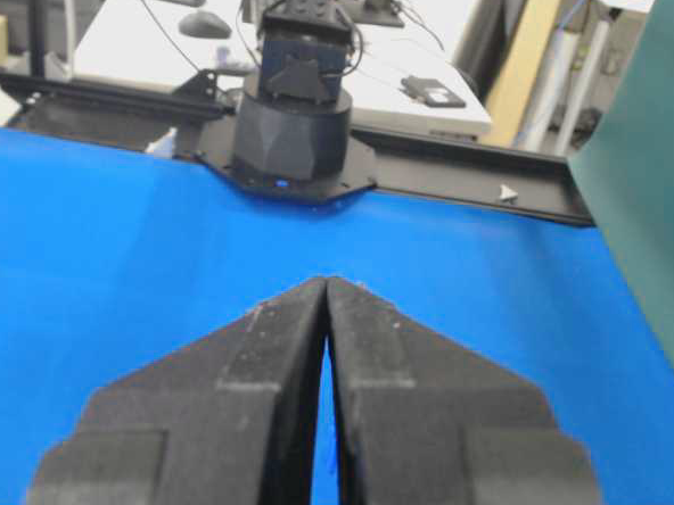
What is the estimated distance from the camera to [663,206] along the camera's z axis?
2.124ft

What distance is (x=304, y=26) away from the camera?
2.327 feet

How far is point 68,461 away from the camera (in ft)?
0.266

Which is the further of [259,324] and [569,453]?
[259,324]

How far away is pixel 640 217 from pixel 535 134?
1919 millimetres

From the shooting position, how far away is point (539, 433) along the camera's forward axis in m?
0.084

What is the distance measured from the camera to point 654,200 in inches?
26.05

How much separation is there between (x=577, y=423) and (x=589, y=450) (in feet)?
0.092

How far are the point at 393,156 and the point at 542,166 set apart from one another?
206mm

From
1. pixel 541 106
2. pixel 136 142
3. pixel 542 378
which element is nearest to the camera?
pixel 542 378

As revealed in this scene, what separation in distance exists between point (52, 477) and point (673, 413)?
2.007 ft

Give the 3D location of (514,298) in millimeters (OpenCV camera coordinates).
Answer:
(169, 44, 708)

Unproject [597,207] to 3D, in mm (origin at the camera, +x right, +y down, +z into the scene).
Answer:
(267, -46, 763)

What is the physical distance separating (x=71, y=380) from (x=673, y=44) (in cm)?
55.8

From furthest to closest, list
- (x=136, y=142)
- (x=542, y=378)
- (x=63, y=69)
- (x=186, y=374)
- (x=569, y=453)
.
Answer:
(x=63, y=69) → (x=136, y=142) → (x=542, y=378) → (x=186, y=374) → (x=569, y=453)

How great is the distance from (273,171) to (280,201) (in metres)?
0.033

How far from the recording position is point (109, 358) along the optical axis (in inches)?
20.79

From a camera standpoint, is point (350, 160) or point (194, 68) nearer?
point (350, 160)

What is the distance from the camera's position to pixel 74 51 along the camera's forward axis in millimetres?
1077

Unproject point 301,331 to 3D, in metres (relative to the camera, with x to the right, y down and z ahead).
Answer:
(-0.006, 0.013, 0.125)

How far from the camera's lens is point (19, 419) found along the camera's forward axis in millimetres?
467

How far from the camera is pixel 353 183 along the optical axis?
0.807m

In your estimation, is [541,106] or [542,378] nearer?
[542,378]
